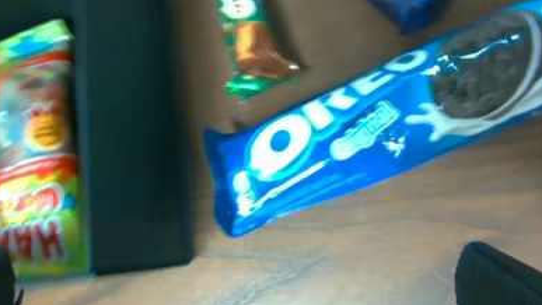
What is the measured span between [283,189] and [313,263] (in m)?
0.047

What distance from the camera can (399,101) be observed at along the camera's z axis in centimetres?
18.9

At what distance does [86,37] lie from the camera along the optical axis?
0.671ft

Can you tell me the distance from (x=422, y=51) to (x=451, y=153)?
0.175ft

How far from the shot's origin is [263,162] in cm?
20.9

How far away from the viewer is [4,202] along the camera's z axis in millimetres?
278

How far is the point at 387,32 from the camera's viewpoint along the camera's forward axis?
0.235 m

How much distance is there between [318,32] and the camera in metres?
0.248

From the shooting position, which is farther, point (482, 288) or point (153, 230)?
point (153, 230)

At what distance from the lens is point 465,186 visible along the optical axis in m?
0.213

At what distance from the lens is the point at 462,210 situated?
212mm

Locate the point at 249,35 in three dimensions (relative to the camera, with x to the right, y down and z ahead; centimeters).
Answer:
(-1.1, -6.2, 23.6)

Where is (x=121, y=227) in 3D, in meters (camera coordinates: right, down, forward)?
(-0.068, 0.034, 0.203)

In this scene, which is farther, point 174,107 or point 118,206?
point 174,107

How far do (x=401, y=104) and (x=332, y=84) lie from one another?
5.8 centimetres

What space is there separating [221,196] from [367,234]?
0.071m

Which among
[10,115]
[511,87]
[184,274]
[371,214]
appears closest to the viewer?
[511,87]

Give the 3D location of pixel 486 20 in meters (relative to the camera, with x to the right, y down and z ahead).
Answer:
(0.087, -0.054, 0.187)

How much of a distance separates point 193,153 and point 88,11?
0.320ft

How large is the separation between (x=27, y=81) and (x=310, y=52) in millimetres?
185

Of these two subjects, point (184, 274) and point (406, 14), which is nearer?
point (406, 14)

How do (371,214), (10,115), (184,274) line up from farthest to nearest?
(10,115) → (184,274) → (371,214)

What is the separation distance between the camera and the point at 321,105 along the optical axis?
0.203m
